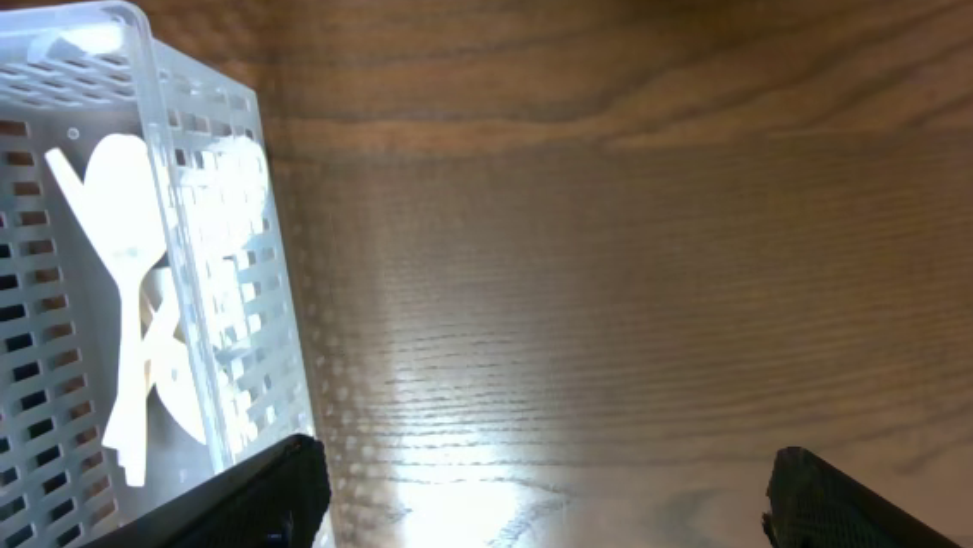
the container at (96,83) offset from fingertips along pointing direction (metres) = 0.16
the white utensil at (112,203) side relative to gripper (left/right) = left
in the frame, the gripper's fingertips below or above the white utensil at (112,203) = below
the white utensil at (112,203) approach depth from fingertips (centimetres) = 17
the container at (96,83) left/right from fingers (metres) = left 0.18
